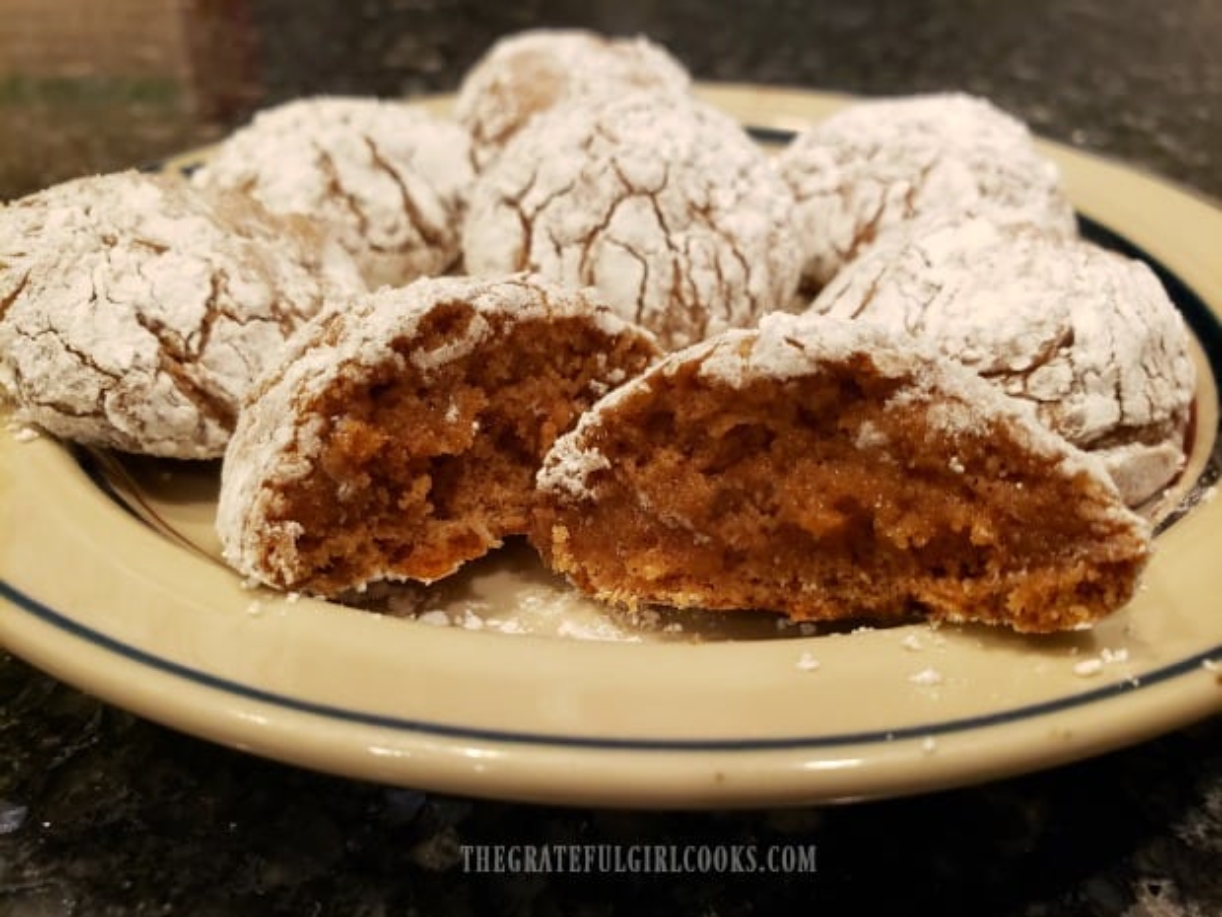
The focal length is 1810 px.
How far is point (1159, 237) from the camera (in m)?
0.22
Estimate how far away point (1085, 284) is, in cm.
18.0
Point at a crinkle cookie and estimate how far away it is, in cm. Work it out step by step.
Location: (834, 486)
Edge pixels: (544, 462), (1148, 527)
Span in the image = sqrt((1148 - 544)^2 + (527 - 462)^2) = 607 px
True span: about 5.3 cm
Depth = focal length * true span / span in the image = 1810 * 5.3 / 607 = 15.8 cm
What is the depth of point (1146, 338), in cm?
18.0
